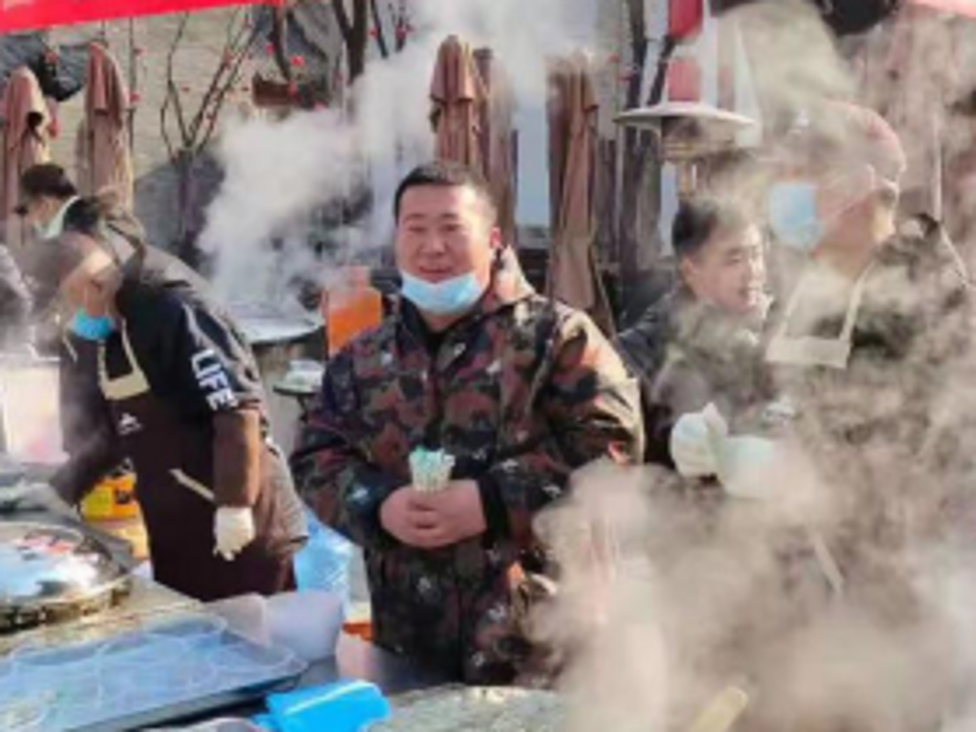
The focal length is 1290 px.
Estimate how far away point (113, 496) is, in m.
4.34
